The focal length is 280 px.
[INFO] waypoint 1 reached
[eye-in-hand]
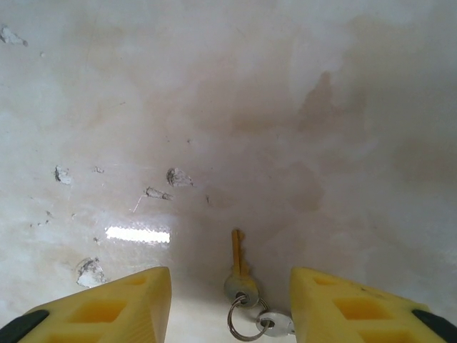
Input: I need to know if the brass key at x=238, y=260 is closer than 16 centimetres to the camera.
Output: yep
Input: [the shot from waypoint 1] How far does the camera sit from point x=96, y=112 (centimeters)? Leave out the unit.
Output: 10.2
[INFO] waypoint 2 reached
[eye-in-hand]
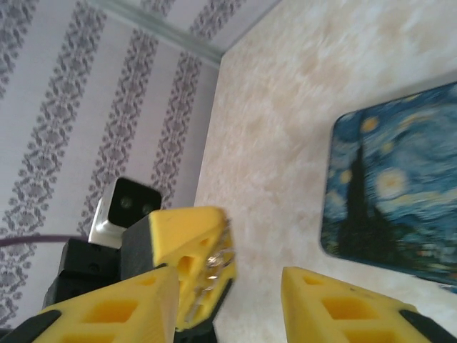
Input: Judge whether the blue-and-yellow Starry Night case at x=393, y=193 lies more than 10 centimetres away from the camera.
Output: yep
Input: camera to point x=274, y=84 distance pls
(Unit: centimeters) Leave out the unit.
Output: 51.7
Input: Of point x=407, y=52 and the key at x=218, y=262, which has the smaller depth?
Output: key at x=218, y=262
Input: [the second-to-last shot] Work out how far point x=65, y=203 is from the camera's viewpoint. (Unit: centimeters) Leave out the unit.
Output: 11.1
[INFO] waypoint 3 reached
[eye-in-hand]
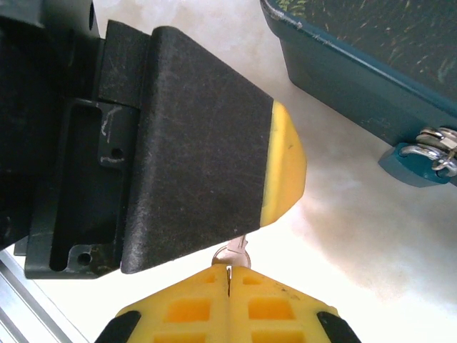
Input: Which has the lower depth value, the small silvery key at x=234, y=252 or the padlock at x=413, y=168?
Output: small silvery key
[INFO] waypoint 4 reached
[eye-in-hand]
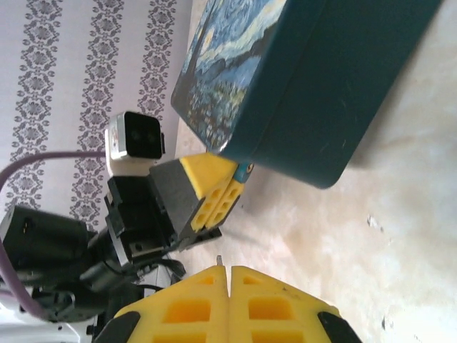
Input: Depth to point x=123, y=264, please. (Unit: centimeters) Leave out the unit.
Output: 19.8
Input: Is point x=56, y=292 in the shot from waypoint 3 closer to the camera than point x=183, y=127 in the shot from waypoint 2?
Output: yep
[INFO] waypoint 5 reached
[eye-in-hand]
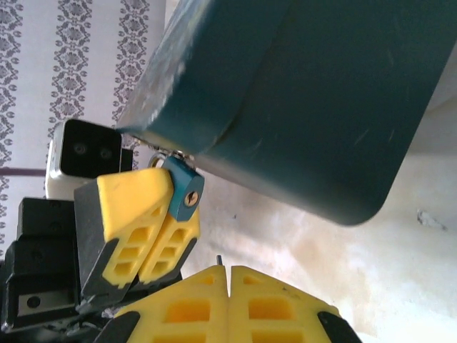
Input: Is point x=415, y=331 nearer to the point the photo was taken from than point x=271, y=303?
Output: nope
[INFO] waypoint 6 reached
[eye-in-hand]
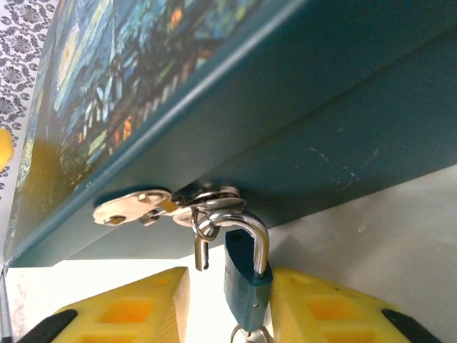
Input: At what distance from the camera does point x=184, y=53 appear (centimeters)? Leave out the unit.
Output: 4.7
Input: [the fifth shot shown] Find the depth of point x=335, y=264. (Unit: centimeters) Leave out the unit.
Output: 15.7
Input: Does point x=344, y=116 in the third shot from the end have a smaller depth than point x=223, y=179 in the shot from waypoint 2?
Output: yep
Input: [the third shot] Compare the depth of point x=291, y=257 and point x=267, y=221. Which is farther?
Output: point x=291, y=257
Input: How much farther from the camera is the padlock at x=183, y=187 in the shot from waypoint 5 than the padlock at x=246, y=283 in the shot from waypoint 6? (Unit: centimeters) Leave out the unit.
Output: 3.9
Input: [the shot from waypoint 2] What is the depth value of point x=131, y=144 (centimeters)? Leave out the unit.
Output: 69.7
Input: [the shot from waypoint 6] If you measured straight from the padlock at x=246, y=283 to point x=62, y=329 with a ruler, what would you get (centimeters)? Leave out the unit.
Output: 5.2
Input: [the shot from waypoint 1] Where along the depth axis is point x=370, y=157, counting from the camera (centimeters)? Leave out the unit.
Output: 9.0
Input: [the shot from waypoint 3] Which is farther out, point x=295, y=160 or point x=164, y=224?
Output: point x=295, y=160
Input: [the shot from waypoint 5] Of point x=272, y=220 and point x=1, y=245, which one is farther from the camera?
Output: point x=1, y=245
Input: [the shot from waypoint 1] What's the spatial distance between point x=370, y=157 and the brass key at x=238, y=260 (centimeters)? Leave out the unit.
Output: 5.7
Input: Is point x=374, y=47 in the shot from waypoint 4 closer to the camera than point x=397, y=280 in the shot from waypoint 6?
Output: nope
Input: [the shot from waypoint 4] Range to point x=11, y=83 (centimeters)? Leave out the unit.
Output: 64.3
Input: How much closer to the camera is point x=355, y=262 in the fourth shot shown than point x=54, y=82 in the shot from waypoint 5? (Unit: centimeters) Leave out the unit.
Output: 47.1
